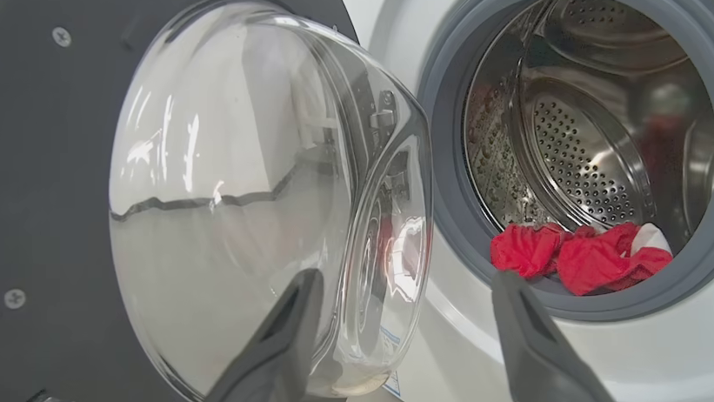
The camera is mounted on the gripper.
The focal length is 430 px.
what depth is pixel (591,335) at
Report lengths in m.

The camera is 0.388 m from pixel (591,335).

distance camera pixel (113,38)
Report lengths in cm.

It's about 20.1 cm away.

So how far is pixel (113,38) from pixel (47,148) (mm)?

That's roughly 58 mm.

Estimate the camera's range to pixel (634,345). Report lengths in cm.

I'd say 35.7 cm.

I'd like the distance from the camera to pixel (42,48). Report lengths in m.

Approximately 0.175 m.

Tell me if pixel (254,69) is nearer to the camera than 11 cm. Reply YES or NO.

NO

